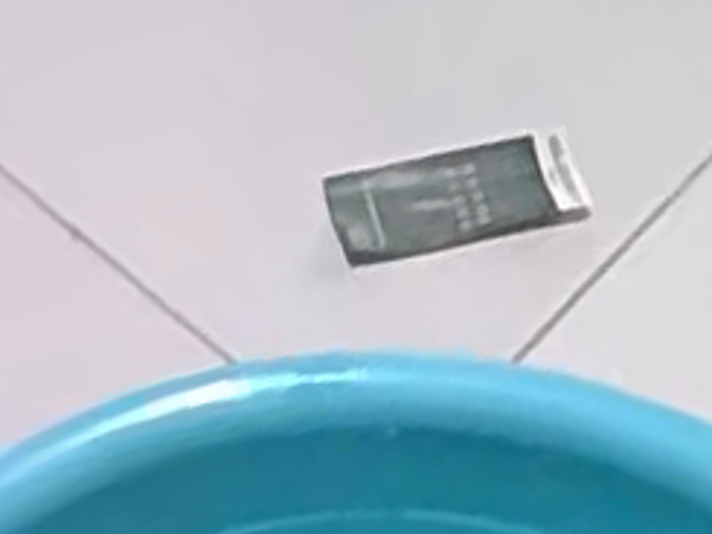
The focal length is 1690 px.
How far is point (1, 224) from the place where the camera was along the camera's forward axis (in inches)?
67.78

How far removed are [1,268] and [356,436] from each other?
1227 mm

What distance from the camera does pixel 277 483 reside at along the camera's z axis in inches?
22.38

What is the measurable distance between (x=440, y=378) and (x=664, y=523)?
0.289 ft

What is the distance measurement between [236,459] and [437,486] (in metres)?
0.068

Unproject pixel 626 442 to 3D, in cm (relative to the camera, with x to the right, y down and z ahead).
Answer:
(9.0, 5.9, 56.7)

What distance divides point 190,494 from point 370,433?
0.211ft

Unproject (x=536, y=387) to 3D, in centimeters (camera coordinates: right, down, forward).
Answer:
(6.1, 4.1, 57.4)

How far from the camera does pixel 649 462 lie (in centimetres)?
56.3

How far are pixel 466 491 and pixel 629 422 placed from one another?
5.9cm

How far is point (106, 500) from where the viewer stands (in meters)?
0.564

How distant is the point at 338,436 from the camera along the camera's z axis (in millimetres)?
569

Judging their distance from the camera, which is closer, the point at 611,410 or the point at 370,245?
the point at 611,410

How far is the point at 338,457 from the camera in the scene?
22.43 inches

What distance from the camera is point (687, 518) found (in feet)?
1.835

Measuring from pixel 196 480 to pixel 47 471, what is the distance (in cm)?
5.0

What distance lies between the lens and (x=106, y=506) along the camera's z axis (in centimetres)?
56.4

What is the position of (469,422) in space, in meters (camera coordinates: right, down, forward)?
(0.038, 0.053, 0.571)

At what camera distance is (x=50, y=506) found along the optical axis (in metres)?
0.561
